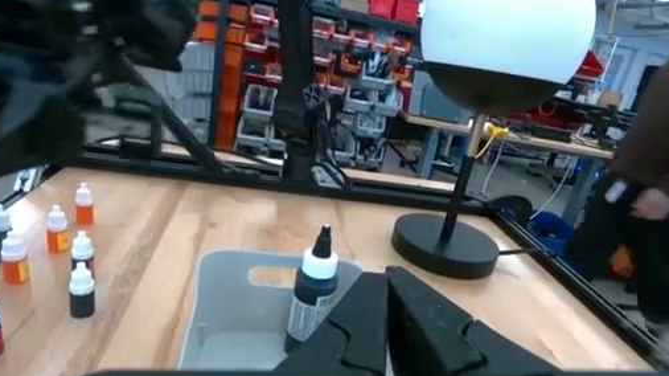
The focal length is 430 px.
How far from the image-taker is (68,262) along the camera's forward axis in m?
0.430

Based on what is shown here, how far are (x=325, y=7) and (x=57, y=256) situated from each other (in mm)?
1994

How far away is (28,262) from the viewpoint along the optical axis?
418mm

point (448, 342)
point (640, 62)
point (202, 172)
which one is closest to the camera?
point (448, 342)

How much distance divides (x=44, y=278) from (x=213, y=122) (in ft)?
7.294

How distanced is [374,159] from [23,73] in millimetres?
2120

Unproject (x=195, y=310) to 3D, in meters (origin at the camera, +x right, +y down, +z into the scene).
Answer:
(-0.102, 0.090, 0.312)

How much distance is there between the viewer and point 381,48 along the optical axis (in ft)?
7.208

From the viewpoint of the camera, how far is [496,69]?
465 mm

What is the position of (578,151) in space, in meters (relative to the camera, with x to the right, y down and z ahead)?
(1.434, -0.213, 2.482)

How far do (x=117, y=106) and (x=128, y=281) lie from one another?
185 millimetres

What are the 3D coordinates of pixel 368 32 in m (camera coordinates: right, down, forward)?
(0.173, -0.784, 2.199)

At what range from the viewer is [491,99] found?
1.651ft

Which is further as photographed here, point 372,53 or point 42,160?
point 372,53

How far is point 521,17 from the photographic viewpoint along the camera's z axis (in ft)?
1.495

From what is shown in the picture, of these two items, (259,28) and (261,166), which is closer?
(261,166)

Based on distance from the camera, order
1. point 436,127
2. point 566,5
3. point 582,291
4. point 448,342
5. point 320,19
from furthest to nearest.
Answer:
point 436,127 → point 320,19 → point 582,291 → point 566,5 → point 448,342

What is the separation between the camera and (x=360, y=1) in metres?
2.152

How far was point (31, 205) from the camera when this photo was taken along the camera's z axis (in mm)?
525

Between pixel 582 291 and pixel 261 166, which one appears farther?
pixel 261 166

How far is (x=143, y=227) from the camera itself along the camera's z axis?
52.6cm

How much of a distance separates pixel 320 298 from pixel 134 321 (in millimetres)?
170

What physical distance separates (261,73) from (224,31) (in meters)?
0.314
